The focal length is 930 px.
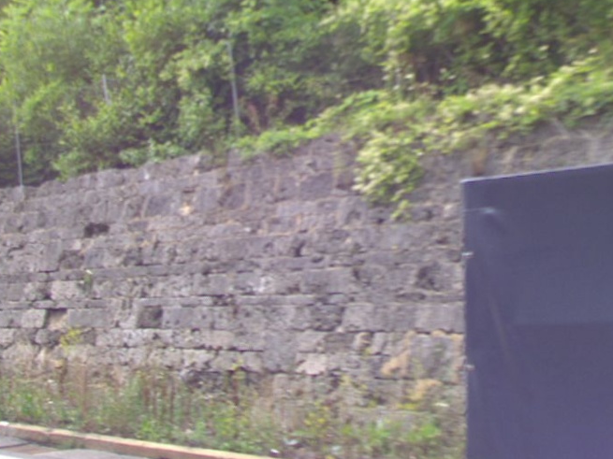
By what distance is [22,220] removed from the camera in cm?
1384

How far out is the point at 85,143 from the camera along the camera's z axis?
1366cm

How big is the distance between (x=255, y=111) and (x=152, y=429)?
14.9ft

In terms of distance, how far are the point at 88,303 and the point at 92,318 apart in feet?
0.77

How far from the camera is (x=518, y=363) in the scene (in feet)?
9.49

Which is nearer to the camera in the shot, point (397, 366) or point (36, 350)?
point (397, 366)

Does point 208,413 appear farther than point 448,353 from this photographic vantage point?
Yes

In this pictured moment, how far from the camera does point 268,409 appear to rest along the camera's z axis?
30.4 ft

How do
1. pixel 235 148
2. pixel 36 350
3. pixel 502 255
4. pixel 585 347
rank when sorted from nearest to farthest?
pixel 585 347 → pixel 502 255 → pixel 235 148 → pixel 36 350

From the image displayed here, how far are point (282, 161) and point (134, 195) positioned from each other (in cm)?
262

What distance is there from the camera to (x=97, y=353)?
37.4ft

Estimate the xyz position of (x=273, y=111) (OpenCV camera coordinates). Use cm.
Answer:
(-45, -162, 1346)

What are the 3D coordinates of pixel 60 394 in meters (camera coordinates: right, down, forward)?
(-2.85, 1.86, 10.81)

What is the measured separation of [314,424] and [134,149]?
5672mm

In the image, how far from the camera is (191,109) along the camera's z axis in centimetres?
1168

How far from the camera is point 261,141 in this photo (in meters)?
10.7

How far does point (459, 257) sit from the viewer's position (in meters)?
3.11

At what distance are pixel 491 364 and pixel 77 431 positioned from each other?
26.1 ft

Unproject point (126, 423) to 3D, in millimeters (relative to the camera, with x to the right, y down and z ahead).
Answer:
(-1876, 1973, 9693)

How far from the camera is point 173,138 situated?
41.8 ft

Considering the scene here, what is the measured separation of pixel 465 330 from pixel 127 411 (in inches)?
286

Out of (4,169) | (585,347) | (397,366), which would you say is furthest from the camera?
(4,169)
